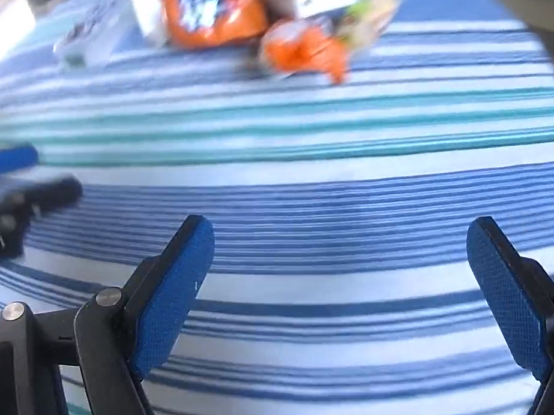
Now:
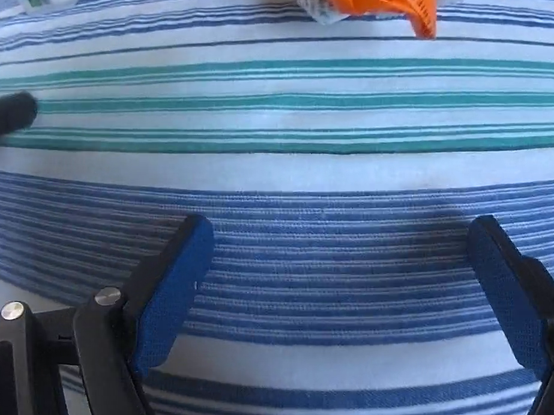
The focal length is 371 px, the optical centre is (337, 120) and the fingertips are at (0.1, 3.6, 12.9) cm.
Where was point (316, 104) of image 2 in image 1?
[274, 131]
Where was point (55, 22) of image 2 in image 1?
[90, 80]
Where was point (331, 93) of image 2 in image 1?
[285, 124]
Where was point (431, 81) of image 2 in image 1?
[355, 112]
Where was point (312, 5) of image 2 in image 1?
[266, 69]
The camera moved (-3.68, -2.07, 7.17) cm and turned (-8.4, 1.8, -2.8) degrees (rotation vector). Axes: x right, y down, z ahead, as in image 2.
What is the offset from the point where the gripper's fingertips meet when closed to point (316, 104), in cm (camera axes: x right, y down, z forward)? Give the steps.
Same point in image 1: (274, 131)
Lens distortion: small
With the camera's turn undone = (274, 131) rotated by (8.4, -1.8, 2.8) degrees = (262, 73)
Parallax in x = 262 - 316 = -54 px
Pixels from centre = 262 - 337 = -75 px
Depth = (focal length * move right - pixels from centre * move ahead) / parallax = (371 * (-3.68) - (-75) * 7.17) / (-54) = (-1365.28 - (-537.75)) / (-54) = -827.53 / (-54) = 15.3 cm
Right of the camera = (x - centre x) * depth / focal length = (316 - 337) * 15.3 / 371 = -0.9 cm
Down from the camera = (y - centre y) * depth / focal length = (104 - 120) * 15.3 / 371 = -0.7 cm
From the fingertips = (right, down, depth) - fingertips = (-0.9, -0.7, 15.3) - (0.1, 3.6, 12.9) = (-1.0, -4.3, 2.4) cm
Between the fingers? no
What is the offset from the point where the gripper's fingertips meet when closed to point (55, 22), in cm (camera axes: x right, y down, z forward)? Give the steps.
Same point in image 1: (90, 80)
Lens distortion: too large to triangulate
Depth ≈ 19.5 cm
Right of the camera ≈ -19.5 cm
Down from the camera ≈ -6.8 cm
From the fingertips = (right, down, depth) - fingertips = (-19.5, -6.8, 19.5) - (0.1, 3.6, 12.9) = (-19.6, -10.4, 6.6) cm
Between the fingers? no
